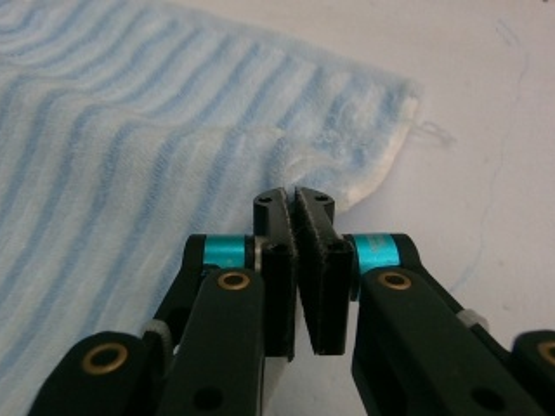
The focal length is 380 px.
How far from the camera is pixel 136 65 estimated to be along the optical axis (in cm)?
19.4

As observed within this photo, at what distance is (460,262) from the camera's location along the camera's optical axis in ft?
0.458

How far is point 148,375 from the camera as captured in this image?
0.053 metres

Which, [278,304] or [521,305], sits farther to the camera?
[521,305]

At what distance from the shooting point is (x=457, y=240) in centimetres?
14.4

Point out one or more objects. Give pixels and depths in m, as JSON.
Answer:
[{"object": "towel", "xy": [58, 130], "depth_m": 0.164}]

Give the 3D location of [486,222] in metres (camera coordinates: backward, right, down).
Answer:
(-0.148, 0.079, 0.006)

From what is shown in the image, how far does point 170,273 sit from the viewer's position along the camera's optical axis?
13.2 centimetres

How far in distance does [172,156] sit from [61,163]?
5.4cm

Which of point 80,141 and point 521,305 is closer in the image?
point 521,305

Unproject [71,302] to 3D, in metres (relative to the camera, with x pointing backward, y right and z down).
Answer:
(-0.132, -0.075, 0.034)

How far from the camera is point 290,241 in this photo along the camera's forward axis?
0.274ft

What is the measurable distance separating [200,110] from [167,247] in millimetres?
74

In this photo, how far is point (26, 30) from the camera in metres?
0.211

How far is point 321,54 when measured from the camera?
195mm

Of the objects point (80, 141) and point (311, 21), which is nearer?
point (80, 141)

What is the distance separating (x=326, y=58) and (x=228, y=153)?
8.9cm

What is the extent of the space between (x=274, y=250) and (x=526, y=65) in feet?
0.589
